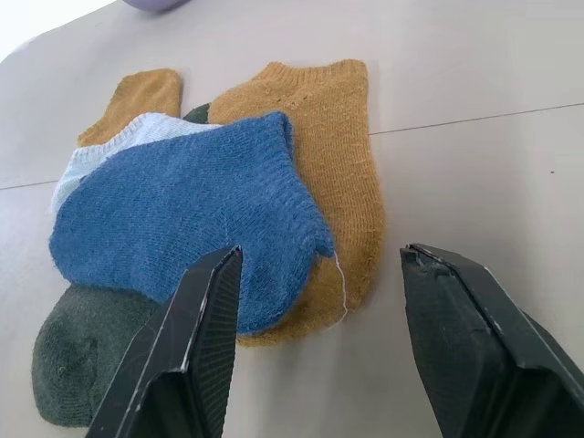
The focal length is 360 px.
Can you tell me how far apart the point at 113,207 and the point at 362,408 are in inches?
5.52

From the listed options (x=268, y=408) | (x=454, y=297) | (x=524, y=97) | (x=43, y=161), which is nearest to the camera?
(x=454, y=297)

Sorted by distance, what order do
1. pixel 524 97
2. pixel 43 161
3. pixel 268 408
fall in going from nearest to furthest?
pixel 268 408 → pixel 524 97 → pixel 43 161

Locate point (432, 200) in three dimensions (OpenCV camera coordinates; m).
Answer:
(0.055, -0.007, 0.135)

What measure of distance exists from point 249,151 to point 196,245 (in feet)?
0.145

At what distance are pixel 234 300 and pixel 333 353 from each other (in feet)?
0.146

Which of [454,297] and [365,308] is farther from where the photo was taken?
[365,308]

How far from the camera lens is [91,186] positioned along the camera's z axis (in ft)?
0.611

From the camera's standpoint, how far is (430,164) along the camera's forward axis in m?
0.144

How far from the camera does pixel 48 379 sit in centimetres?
15.5

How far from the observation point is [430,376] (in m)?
0.078

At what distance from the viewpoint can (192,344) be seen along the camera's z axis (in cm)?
6.1

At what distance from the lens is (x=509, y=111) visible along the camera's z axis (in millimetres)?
144

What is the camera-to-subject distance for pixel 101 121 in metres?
0.283

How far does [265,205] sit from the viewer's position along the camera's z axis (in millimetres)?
129

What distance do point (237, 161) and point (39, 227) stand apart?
0.185m

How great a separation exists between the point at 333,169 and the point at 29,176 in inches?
11.35

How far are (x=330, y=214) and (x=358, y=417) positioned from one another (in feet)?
0.229

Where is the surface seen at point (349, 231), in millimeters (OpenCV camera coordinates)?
(23, 5, 132)

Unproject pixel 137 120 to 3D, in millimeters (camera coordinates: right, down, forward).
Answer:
(-100, -66, 240)

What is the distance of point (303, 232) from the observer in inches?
4.49

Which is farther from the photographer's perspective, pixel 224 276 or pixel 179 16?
pixel 179 16

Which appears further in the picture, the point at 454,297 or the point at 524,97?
the point at 524,97
